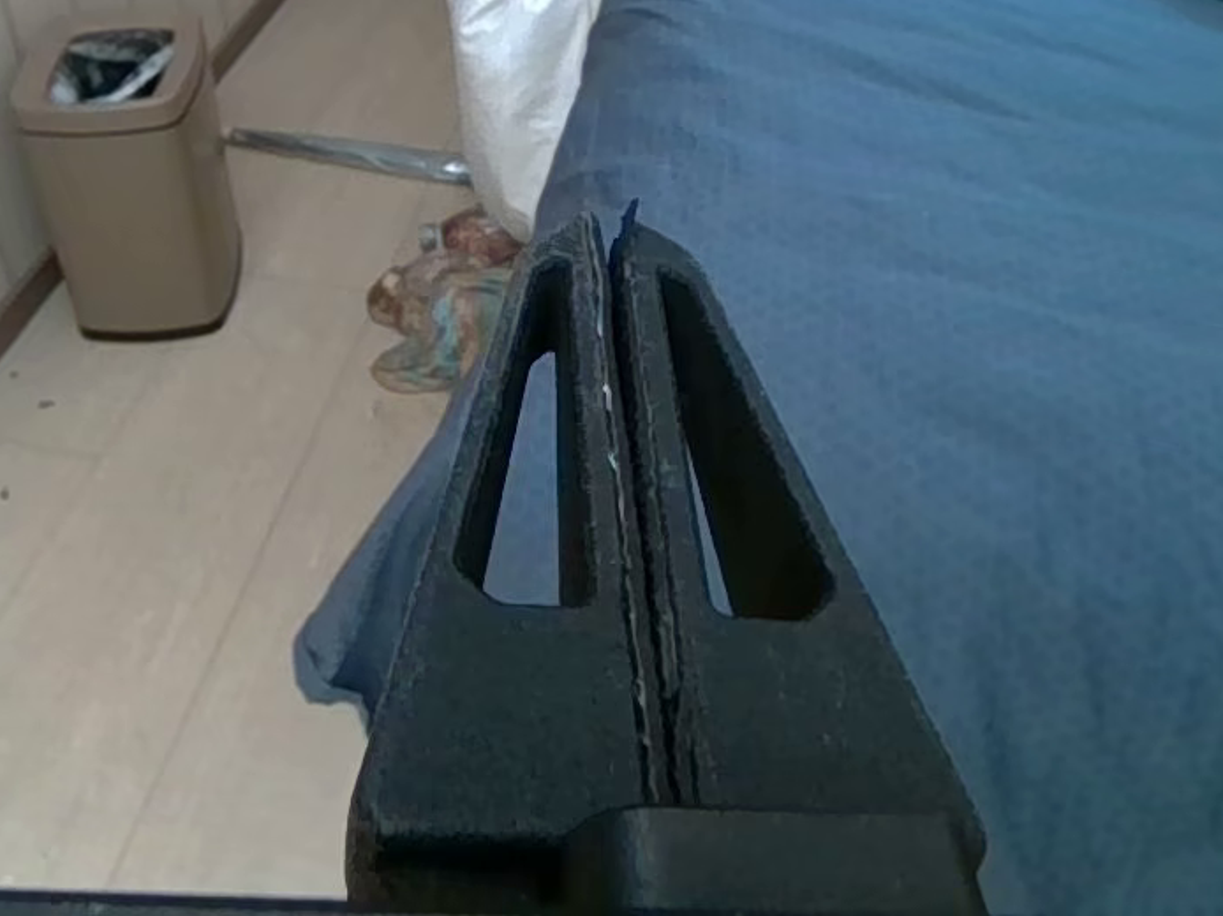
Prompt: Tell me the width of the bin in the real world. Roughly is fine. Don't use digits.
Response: One hundred fifty-nine millimetres

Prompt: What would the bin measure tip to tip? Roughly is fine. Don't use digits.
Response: Three hundred four millimetres

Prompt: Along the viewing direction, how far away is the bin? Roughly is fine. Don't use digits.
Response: Nine hundred seventy-one millimetres

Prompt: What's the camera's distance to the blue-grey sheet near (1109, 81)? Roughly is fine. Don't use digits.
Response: Four hundred ninety-three millimetres

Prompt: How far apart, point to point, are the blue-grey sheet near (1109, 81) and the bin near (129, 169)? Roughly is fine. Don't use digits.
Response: Seven hundred forty-six millimetres

